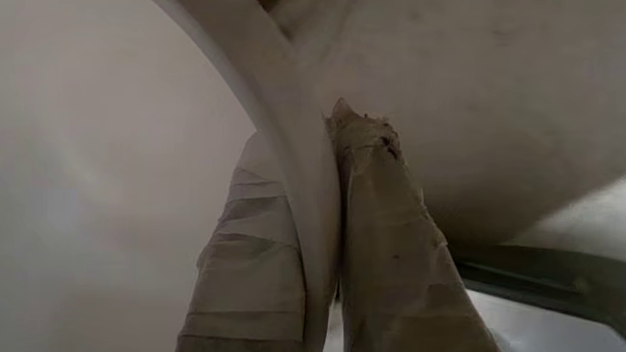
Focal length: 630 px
I need to know: is pixel [597, 1] nearer the camera than pixel [493, 309] is? (Y/N)

N

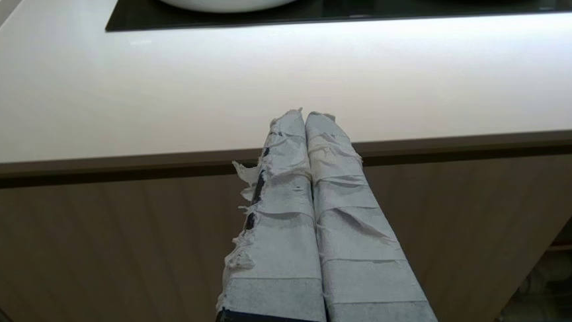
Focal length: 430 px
I need to know: is pixel [127, 283] nearer the camera than pixel [136, 101] is? (Y/N)

N

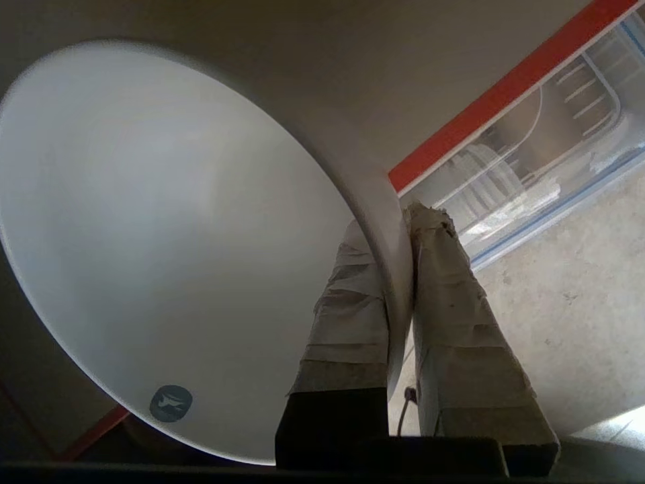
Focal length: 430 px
I need to know: is pixel [496, 240] nearer the camera than pixel [621, 130] is? (Y/N)

N

